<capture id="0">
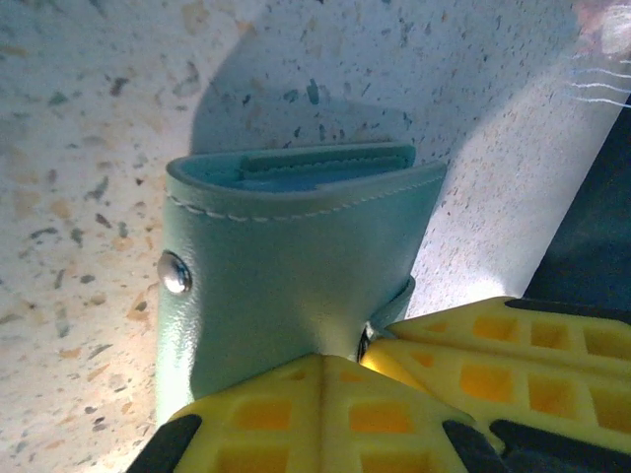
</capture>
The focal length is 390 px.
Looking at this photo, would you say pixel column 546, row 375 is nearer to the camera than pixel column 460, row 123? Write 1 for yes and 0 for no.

1

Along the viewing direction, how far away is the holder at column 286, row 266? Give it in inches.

2.6 in

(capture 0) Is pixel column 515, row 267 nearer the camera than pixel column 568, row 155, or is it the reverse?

pixel column 568, row 155

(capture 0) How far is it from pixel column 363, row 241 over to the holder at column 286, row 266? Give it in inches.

0.8 in

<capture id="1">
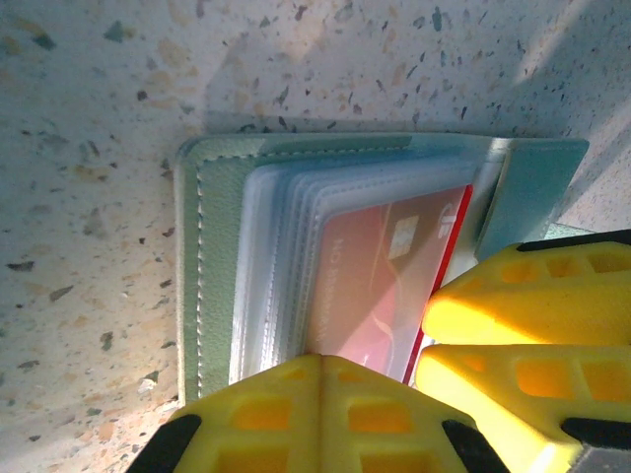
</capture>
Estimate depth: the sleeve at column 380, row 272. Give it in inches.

3.6 in

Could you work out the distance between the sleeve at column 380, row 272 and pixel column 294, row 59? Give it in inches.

2.0 in

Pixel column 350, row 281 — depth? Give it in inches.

3.4 in

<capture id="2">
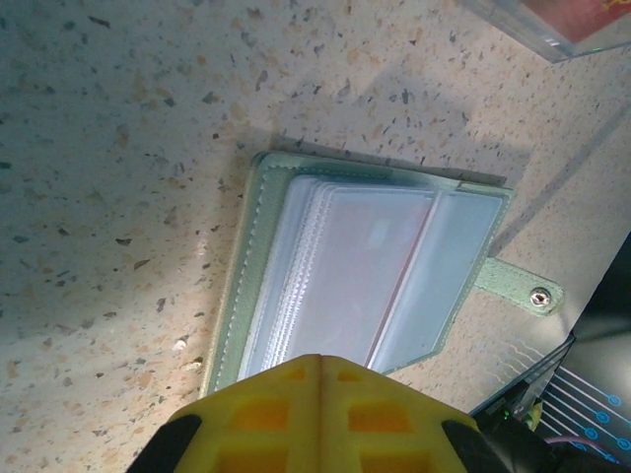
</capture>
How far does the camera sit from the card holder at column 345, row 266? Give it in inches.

4.8 in

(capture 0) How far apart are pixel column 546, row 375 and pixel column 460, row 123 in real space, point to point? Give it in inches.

3.5 in

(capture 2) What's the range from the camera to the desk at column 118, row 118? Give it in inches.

3.0 in

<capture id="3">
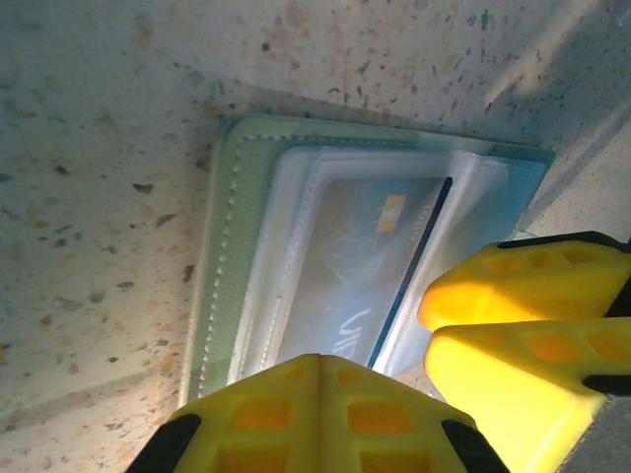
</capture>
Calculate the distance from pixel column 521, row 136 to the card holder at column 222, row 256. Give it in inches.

5.1 in

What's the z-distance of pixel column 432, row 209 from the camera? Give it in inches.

4.7 in

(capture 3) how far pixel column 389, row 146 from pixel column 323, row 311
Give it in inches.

1.9 in

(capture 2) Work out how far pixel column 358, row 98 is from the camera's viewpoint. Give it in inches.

4.4 in

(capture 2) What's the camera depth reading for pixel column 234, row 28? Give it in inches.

3.2 in

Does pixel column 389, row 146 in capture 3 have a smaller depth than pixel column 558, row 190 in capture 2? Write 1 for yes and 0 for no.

1

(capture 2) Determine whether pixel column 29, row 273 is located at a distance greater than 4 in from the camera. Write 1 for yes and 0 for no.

0

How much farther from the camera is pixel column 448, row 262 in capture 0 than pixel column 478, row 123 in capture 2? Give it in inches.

1.5 in

